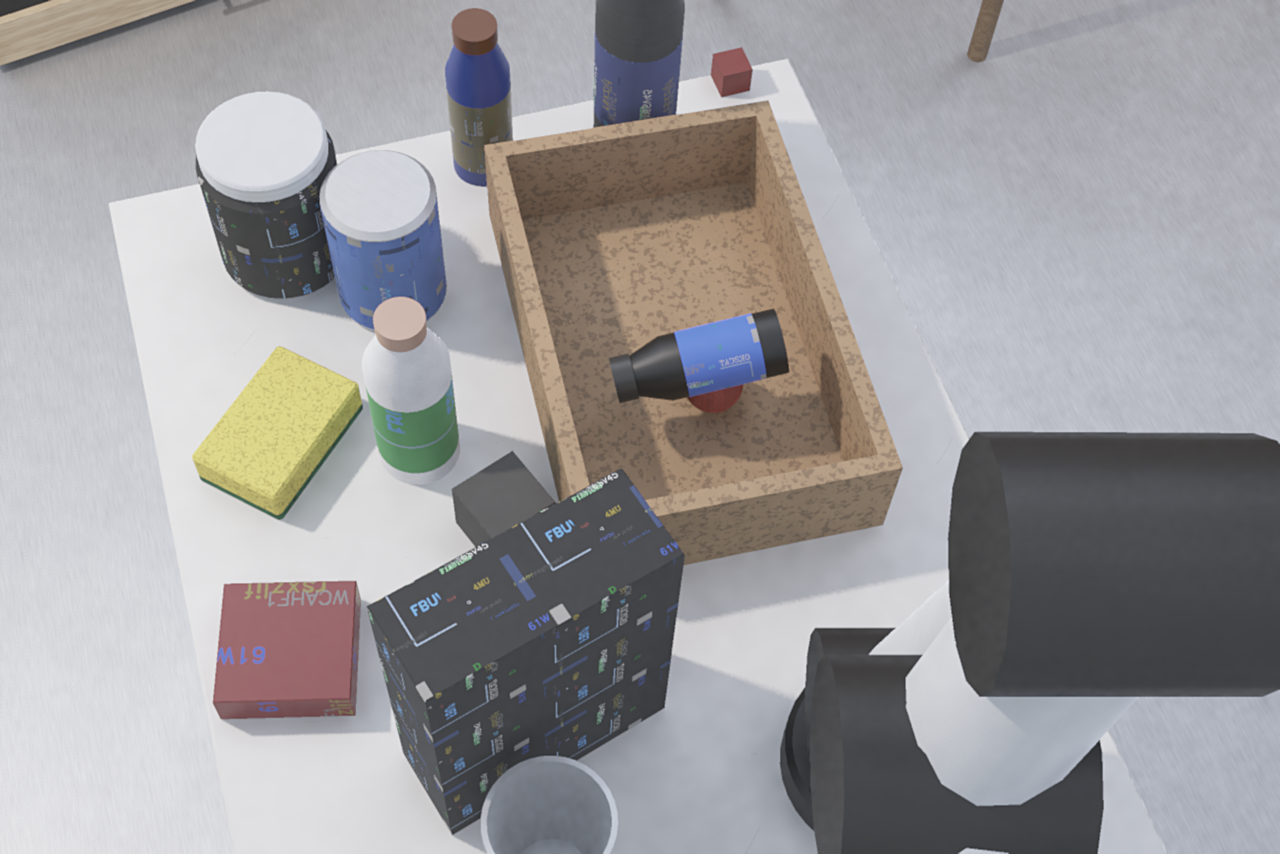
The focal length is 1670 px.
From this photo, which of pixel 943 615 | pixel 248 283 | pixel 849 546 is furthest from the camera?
pixel 248 283

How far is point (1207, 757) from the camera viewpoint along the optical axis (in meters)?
1.827

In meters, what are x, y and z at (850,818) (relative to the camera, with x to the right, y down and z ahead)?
(0.075, 0.139, 0.593)

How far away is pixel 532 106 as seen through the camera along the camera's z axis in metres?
2.273

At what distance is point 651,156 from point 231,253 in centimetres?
29.3

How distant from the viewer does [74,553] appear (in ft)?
6.246

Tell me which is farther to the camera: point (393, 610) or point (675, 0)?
point (675, 0)

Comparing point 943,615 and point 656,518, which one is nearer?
point 943,615

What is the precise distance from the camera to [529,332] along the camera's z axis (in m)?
1.058

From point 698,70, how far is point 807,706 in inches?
60.05

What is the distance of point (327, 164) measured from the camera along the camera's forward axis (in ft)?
3.533

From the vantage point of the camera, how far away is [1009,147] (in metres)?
2.266

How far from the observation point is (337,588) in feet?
3.299

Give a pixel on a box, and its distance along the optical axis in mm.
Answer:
(288, 650), 984 mm

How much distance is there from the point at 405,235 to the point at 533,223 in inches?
6.15

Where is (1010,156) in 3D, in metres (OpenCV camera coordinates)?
(0.502, -0.367, 2.258)

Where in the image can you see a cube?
[498,499]

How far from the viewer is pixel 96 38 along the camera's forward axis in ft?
7.571

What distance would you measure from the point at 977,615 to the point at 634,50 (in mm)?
652
